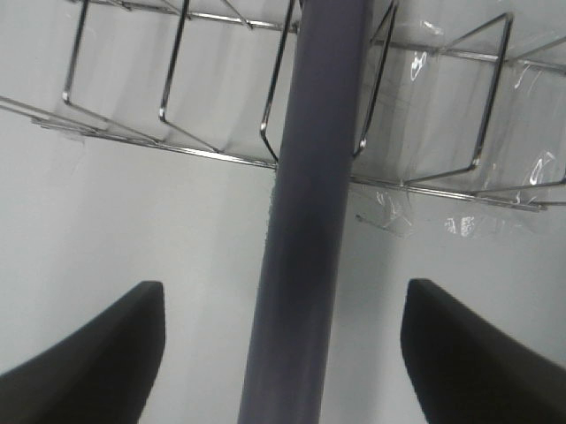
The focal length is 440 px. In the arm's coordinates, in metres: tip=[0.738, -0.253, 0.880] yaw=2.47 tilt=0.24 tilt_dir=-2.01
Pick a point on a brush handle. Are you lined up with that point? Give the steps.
Brush handle: at (309, 222)
Where the gripper would land: (288, 256)
Error right in the picture ≈ 0.009 m
Error up in the picture ≈ 0.013 m
Picture right, in the arm's axes = (cos(yaw), sin(yaw)) = (cos(2.47), sin(2.47)) = (-0.783, 0.622)
Picture up, in the arm's axes = (-sin(yaw), cos(yaw)) = (-0.622, -0.783)
Move = error right × picture right + error up × picture up = 0.009 × (-0.783, 0.622) + 0.013 × (-0.622, -0.783) = (-0.015, -0.005) m
Target = tip + move = (0.738, -0.253) + (-0.015, -0.005) = (0.723, -0.258) m
Length of the move = √((-0.015)² + (-0.005)²) = 0.016 m
Lined up (within 0.02 m)? 0.016 < 0.02, so yes
